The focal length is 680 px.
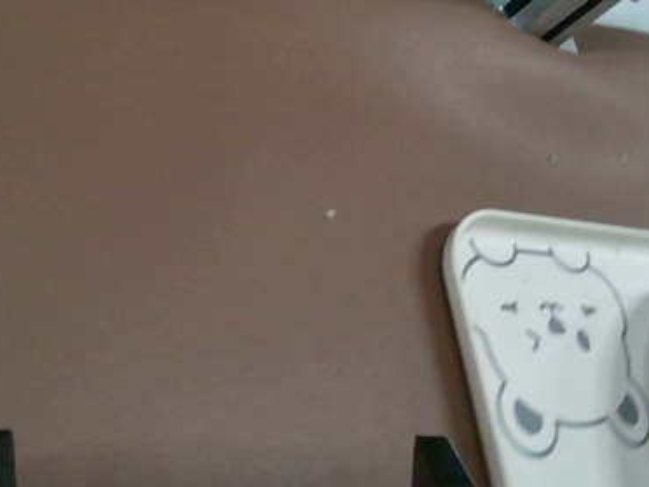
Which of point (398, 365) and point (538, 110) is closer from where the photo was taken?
point (398, 365)

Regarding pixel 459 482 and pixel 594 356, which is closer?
pixel 459 482

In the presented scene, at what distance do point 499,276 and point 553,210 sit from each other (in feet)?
0.240

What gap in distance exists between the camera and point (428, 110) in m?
0.360

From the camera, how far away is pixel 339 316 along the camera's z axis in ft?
0.909

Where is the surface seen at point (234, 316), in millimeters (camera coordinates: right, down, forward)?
(-34, 27, 251)

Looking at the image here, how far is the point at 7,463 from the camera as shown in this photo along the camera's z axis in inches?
5.62

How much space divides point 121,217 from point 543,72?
0.305 metres

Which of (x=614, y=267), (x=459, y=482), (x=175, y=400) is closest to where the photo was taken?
(x=459, y=482)

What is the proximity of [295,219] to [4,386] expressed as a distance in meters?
0.133

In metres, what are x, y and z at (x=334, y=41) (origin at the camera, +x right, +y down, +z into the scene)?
(0.005, -0.103, 0.343)

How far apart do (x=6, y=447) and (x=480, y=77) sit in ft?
1.091

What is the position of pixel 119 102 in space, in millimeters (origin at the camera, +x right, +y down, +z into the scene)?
(-81, -56, 260)

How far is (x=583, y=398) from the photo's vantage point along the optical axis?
334mm

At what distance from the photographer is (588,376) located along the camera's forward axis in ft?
1.125

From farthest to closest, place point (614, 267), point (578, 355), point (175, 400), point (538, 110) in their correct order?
1. point (538, 110)
2. point (614, 267)
3. point (578, 355)
4. point (175, 400)

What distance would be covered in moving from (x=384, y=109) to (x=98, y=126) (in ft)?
0.493

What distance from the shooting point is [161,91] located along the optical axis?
0.273 meters

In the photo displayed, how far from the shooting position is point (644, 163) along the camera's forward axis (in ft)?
1.497

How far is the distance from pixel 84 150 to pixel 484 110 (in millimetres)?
232

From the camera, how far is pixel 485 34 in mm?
420

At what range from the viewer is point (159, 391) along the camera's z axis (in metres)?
0.225

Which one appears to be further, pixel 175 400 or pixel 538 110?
pixel 538 110
